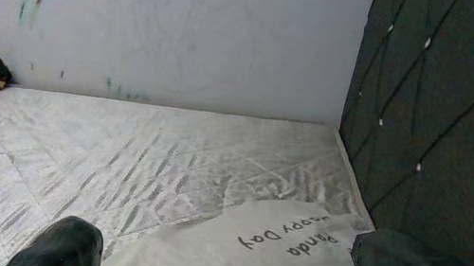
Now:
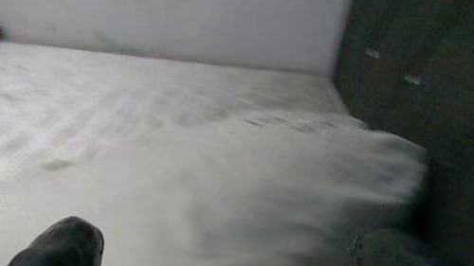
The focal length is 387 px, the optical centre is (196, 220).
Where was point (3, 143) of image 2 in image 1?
[0, 217]
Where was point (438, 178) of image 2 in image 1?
out of view
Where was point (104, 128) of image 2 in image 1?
[103, 197]
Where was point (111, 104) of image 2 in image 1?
[113, 166]
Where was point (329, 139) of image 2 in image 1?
[323, 263]
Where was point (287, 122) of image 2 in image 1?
[280, 238]
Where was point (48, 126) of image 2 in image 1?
[47, 195]
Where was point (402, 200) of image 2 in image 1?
out of view
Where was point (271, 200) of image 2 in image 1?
out of view
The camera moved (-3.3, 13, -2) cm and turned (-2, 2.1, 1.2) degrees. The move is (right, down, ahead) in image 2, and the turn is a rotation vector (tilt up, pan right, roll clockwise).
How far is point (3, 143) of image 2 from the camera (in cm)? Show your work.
Same point in image 1: (0, 217)
Lens distortion: small
Without the rotation = (0, 217) rotated by (2, -2.1, -1.2) degrees = (-18, 208)
Parallax in y = 208 − 143 = 65 px
Pixels from centre = 208 − 220 = -12 px
Depth = (focal length × move down − pixels from centre × move ahead) ÷ parallax = (387 × 13 − (-12) × (-2)) ÷ 65 = (5031 − 24) ÷ 65 = 5007 ÷ 65 = 77.0 cm
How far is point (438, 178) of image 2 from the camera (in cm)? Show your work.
Same point in image 1: out of view, so can't triangulate
Depth ≈ 54.1 cm
